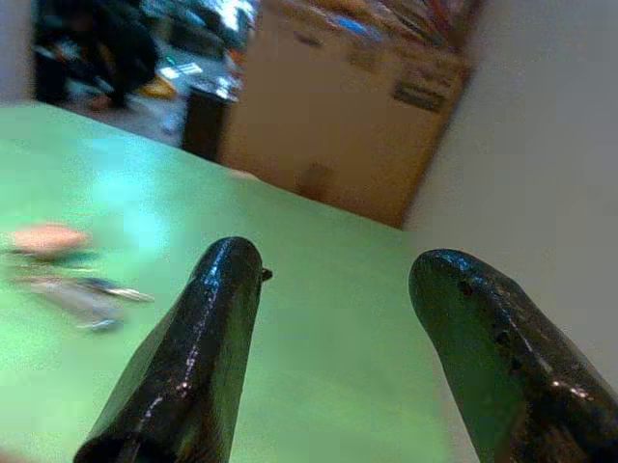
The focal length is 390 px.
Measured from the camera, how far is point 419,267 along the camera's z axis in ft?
0.327

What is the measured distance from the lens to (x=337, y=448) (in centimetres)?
23.2

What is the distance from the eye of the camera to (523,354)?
63 millimetres

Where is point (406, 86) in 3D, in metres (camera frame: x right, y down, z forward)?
(0.140, -0.207, 0.566)

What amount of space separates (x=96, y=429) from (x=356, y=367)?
268 mm

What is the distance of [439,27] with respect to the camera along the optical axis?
62.3 cm

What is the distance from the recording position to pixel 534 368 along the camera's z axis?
0.200 ft

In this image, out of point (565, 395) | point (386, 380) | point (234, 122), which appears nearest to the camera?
point (565, 395)

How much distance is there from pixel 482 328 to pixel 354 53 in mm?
557

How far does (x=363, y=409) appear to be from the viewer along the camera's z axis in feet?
0.868

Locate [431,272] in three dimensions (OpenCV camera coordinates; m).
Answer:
(0.029, 0.011, 0.092)

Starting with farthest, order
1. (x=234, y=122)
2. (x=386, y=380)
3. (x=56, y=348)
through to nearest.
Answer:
1. (x=234, y=122)
2. (x=386, y=380)
3. (x=56, y=348)

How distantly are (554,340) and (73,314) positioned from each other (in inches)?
11.18

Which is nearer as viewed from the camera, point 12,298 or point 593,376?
point 593,376

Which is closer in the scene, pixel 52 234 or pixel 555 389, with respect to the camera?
pixel 555 389

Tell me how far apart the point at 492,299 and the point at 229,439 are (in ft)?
0.182

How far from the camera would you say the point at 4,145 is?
1.459 ft

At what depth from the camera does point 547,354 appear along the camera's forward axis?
62mm

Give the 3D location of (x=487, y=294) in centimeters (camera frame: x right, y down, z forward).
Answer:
(3.3, 1.3, 7.3)

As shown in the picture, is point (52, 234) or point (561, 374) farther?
point (52, 234)

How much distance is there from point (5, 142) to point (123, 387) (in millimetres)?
529

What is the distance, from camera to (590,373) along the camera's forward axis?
0.060 m

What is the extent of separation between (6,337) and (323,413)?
200 millimetres
